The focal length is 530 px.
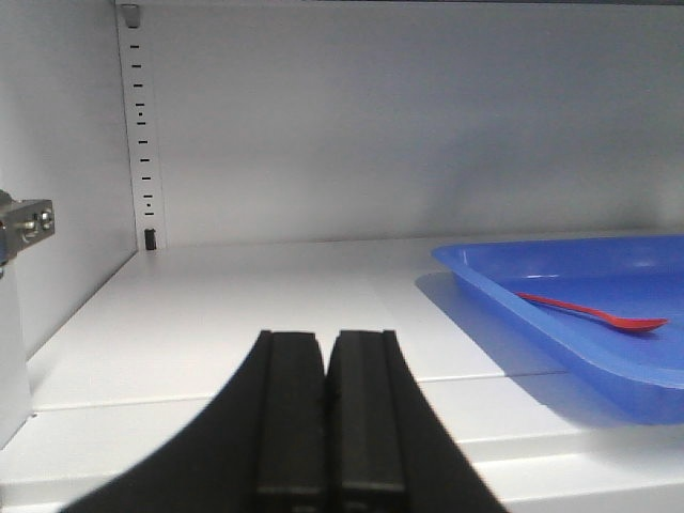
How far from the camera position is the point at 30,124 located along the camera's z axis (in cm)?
32.9

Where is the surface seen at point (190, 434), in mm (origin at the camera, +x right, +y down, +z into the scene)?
(-20, 29, 77)

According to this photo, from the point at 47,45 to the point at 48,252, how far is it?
0.142 meters

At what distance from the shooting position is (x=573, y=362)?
0.868 feet

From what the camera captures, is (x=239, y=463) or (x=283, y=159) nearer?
(x=239, y=463)

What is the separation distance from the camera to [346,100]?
0.596m

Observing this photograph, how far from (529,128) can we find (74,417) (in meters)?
0.569

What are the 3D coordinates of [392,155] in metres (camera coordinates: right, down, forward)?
(0.073, -0.091, 0.619)

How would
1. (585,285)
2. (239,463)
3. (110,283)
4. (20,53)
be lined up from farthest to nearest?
(110,283) → (585,285) → (20,53) → (239,463)

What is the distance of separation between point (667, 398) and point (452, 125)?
44.9cm

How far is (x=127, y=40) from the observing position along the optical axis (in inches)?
21.66

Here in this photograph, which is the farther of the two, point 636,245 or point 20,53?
point 636,245

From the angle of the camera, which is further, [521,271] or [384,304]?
[521,271]

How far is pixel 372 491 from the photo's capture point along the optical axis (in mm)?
69

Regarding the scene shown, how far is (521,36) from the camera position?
2.007 ft

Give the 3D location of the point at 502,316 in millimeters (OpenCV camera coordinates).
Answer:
(110, 54, 339)

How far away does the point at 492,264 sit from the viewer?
440mm

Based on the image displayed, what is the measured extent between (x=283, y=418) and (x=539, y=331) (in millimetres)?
237

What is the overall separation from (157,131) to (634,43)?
563 millimetres

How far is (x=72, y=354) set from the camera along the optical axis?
1.034 ft

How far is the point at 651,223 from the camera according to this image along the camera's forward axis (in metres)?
0.683

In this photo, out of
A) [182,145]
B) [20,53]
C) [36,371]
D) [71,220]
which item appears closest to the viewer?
[36,371]

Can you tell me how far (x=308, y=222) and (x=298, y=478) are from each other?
552 millimetres
